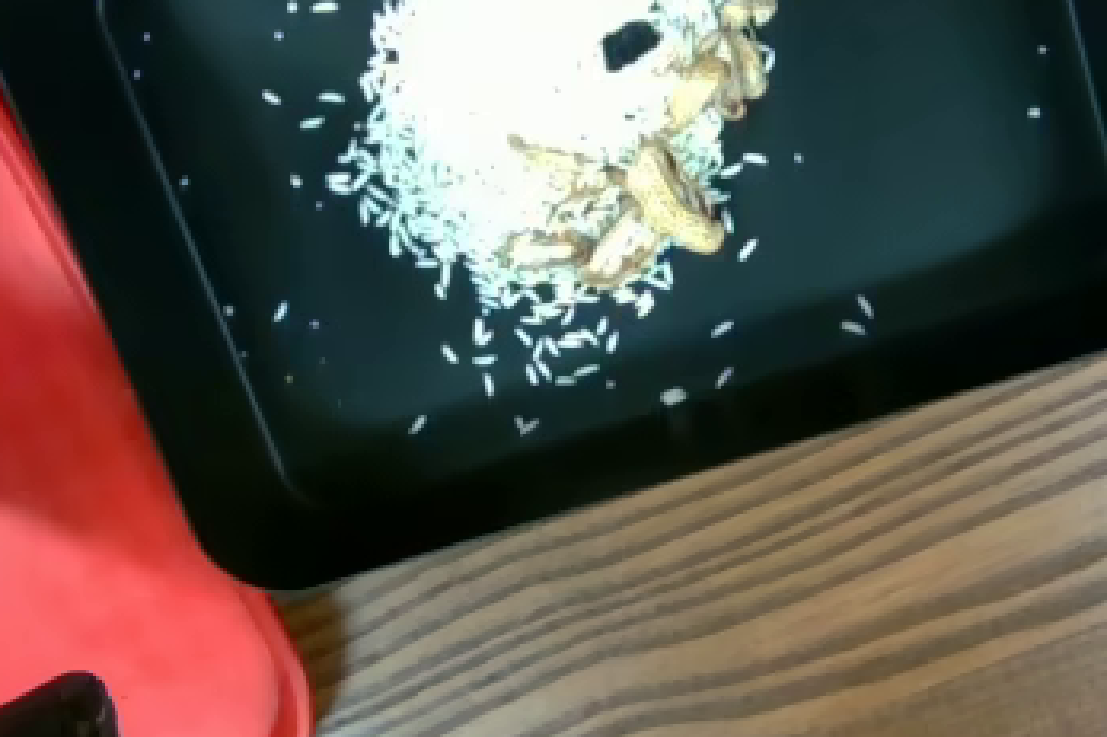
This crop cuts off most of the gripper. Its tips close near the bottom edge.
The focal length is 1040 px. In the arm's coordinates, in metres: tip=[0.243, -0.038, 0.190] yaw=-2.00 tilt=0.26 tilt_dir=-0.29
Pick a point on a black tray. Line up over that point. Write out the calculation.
Black tray: pixel (1000, 202)
Going straight down, the gripper lands at: (641, 351)
Error right in the image ~ 0.095 m
Error up in the image ~ 0.041 m
Image right, in the arm's axes = (cos(yaw), sin(yaw)) = (cos(-2.00), sin(-2.00)) = (-0.416, -0.909)
Image up, in the arm's axes = (-sin(yaw), cos(yaw)) = (0.909, -0.416)
Move = error right * image right + error up * image up = 0.095 * (-0.416, -0.909) + 0.041 * (0.909, -0.416) = (-0.002, -0.103) m
Goal = tip + move = (0.243, -0.038) + (-0.002, -0.103) = (0.241, -0.141) m
Length of the move = sqrt((-0.002)**2 + (-0.103)**2) = 0.103 m
Already lined up (within 0.02 m)? 0.103 >= 0.02, so no
